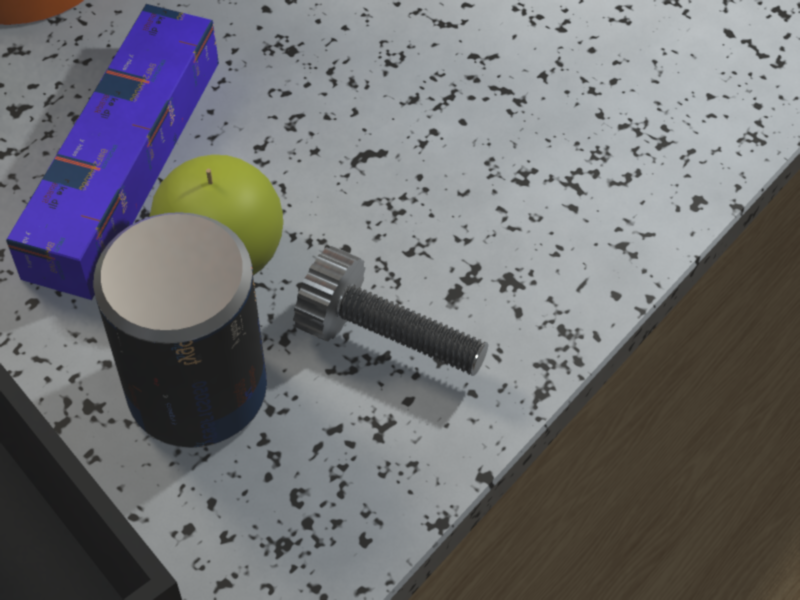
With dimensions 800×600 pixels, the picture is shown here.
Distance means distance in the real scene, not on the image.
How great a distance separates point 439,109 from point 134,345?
11.38 inches

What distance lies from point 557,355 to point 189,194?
0.21m

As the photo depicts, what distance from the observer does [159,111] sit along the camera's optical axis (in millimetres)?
832

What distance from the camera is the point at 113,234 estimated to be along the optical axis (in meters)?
0.81

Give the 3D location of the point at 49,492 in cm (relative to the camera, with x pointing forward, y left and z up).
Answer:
(70.3, 16.8, -9.2)

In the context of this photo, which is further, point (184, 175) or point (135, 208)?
point (135, 208)

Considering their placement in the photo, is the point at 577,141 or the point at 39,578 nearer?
the point at 39,578

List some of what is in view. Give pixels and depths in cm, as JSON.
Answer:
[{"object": "can", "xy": [183, 328], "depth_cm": 66.7}]

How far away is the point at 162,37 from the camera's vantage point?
86.4 cm

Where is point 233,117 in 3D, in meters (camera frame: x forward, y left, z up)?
(0.881, 0.100, 0.110)

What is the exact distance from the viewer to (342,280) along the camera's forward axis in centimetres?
76.3

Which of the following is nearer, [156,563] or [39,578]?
[156,563]

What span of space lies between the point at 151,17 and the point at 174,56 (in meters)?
0.04

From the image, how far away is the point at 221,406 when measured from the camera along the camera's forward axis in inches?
28.58

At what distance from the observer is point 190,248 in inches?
27.23

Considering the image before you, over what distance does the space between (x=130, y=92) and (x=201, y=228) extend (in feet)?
0.58

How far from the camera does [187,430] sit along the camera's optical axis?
28.98 inches

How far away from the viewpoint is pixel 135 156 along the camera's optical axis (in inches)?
32.04
